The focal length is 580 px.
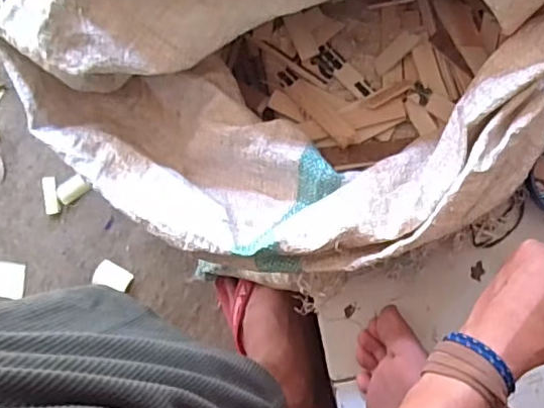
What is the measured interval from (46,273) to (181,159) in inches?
12.41

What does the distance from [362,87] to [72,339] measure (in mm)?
331

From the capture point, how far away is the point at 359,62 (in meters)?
0.555

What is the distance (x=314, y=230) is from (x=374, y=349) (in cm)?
14.9

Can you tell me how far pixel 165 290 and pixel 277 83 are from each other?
0.972 feet

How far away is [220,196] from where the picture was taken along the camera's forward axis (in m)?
0.516

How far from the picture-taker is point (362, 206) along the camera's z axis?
44.1 cm

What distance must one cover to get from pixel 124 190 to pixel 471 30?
13.12 inches

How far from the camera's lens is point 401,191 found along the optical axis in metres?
0.453

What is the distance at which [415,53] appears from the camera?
1.723 ft

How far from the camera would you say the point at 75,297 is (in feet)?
1.592

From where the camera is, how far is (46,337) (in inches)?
14.51

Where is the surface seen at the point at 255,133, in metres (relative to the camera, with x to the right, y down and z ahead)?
(-0.010, -0.058, 0.486)

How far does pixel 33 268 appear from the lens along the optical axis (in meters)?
0.783

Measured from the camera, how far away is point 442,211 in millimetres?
408

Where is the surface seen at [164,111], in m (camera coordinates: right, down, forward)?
(-0.096, -0.086, 0.565)

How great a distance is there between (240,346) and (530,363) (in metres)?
0.352

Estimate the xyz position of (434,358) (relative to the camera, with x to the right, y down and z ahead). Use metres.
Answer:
(0.110, 0.104, 0.378)
